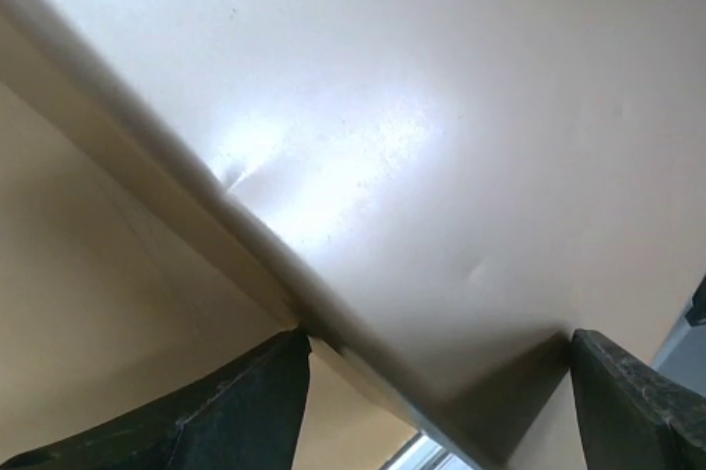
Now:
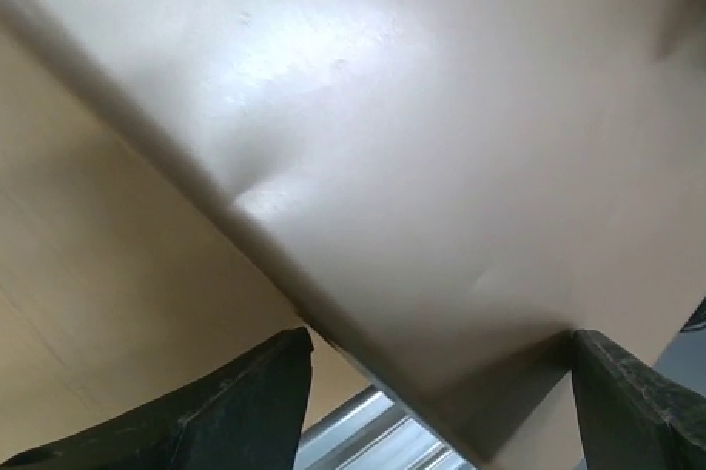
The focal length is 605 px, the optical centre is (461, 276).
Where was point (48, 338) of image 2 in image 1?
hidden
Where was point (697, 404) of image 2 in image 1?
on the gripper
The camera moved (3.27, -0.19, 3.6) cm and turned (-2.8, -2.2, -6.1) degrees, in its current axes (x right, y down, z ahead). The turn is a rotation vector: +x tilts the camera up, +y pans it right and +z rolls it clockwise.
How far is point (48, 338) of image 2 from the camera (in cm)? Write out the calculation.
Match in image 1: hidden, so can't triangulate
Estimated depth ≈ 13.2 cm
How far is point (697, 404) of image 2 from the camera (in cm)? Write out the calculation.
Match in image 1: it moves with the camera, so can't triangulate
Estimated depth ≈ 9.4 cm
